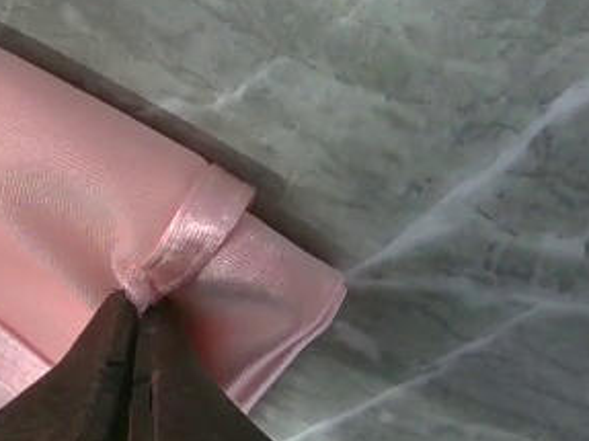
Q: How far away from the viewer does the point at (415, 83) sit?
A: around 106 mm
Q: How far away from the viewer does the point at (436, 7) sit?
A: around 99 mm
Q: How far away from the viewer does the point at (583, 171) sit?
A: around 104 mm
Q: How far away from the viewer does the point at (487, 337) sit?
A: around 127 mm
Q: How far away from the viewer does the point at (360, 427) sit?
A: around 154 mm
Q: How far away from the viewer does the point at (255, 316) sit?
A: around 133 mm
